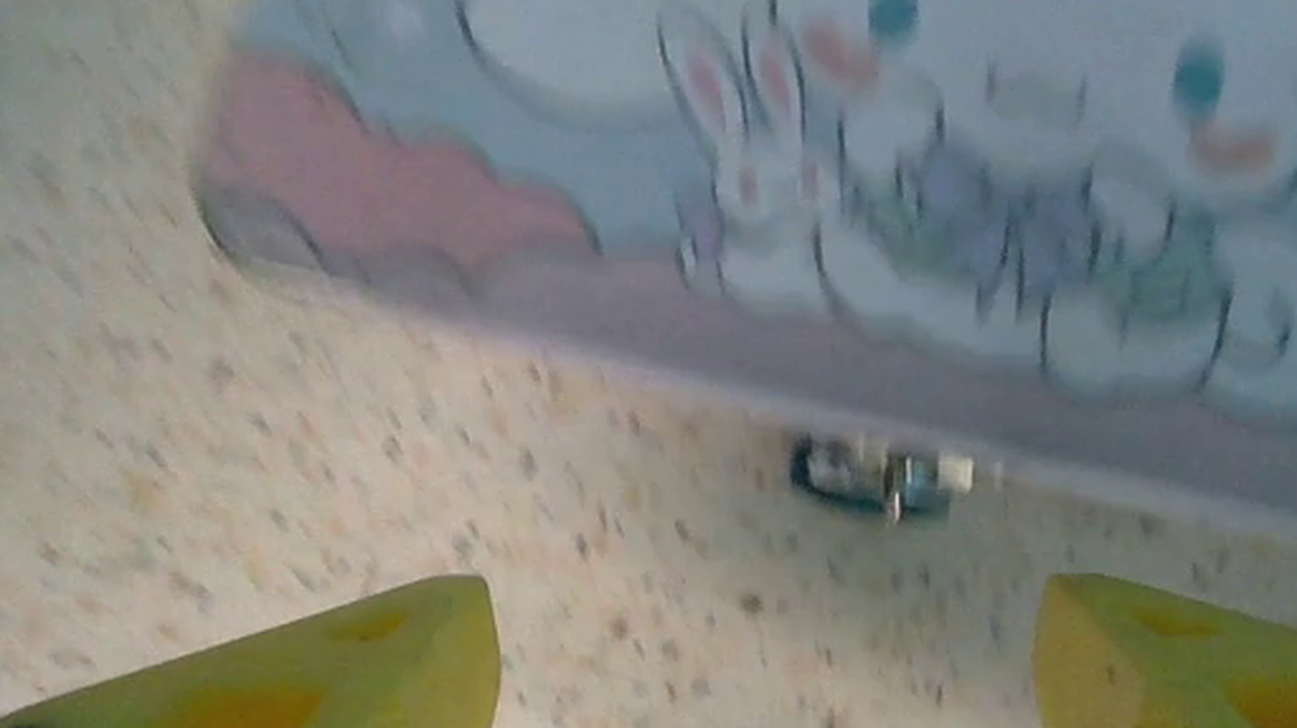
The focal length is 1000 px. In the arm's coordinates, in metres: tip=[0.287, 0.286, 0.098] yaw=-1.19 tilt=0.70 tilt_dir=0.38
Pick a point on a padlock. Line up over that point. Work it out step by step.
Padlock: pixel (887, 478)
Where the gripper would land: (764, 571)
Gap right in the picture ≈ 0.022 m
Gap up in the picture ≈ 0.016 m
Picture right, in the arm's axes = (cos(yaw), sin(yaw)) = (cos(-1.19), sin(-1.19)) = (0.372, -0.928)
Picture up, in the arm's axes = (-sin(yaw), cos(yaw)) = (0.928, 0.372)
Move = gap right × picture right + gap up × picture up = 0.022 × (0.372, -0.928) + 0.016 × (0.928, 0.372) = (0.023, -0.014) m
New position = tip + move = (0.287, 0.286) + (0.023, -0.014) = (0.310, 0.272) m
Length of the move = √(0.023² + (-0.014)²) = 0.027 m
Lined up to begin with (within 0.02 m)? 0.027 ≥ 0.02, so no
